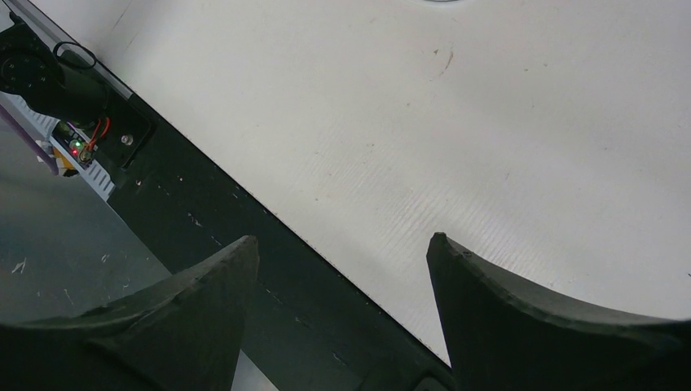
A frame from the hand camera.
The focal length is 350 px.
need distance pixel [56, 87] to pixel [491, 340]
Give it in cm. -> 49.2 cm.
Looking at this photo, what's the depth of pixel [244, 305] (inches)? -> 5.2 in.
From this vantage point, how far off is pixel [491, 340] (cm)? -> 8.7 cm.
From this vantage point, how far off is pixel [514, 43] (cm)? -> 33.2 cm.
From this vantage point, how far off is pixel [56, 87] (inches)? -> 15.2 in.
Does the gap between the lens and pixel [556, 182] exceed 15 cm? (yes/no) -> Yes.
